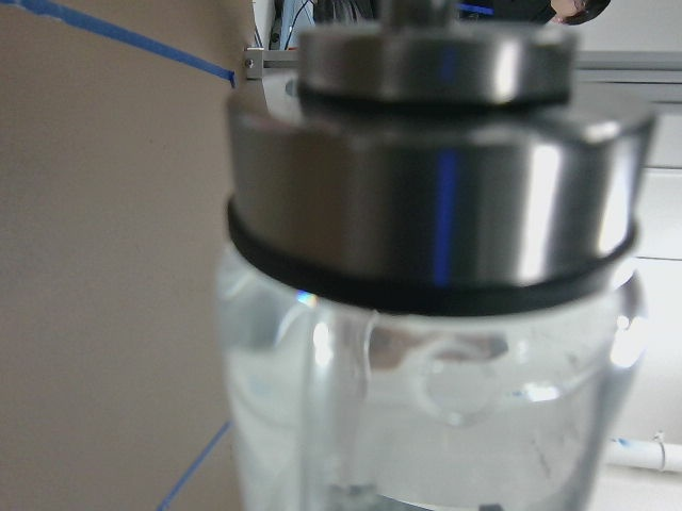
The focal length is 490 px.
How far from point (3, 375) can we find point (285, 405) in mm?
156

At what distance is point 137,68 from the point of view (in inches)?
14.72

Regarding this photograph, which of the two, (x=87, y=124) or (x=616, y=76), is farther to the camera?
(x=616, y=76)

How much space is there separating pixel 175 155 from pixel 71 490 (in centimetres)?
26.9

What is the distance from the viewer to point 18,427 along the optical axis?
0.283m

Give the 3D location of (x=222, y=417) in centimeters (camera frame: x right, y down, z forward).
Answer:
(-13.9, 19.0, 57.1)

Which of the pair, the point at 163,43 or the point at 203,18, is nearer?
the point at 163,43

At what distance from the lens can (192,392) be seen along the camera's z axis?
494mm

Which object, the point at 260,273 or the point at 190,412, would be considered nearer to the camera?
the point at 260,273

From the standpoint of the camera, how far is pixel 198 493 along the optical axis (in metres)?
0.523

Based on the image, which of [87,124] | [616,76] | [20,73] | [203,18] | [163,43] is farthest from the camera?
[616,76]

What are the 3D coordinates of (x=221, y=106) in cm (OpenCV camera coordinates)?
(-12.7, -15.4, 51.8)

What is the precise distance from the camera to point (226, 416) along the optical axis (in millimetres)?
586

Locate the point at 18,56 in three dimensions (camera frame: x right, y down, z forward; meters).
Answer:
(-0.177, -0.108, 0.268)

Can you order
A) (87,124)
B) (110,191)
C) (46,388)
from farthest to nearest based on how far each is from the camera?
(110,191)
(87,124)
(46,388)

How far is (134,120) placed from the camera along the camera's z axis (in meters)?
0.373

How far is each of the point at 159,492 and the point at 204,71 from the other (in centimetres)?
39.3

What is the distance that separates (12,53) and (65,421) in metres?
0.225

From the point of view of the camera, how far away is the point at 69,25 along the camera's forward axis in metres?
0.303

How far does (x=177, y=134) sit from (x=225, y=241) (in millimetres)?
146

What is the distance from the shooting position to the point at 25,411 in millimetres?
287

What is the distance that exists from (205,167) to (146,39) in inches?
5.42

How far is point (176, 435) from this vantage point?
1.533 feet
